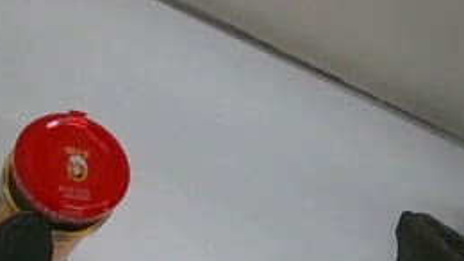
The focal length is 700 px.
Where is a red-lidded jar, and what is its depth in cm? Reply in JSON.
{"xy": [68, 167], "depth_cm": 37.7}
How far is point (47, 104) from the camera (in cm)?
55.5
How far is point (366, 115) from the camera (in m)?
0.77
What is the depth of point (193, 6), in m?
0.72
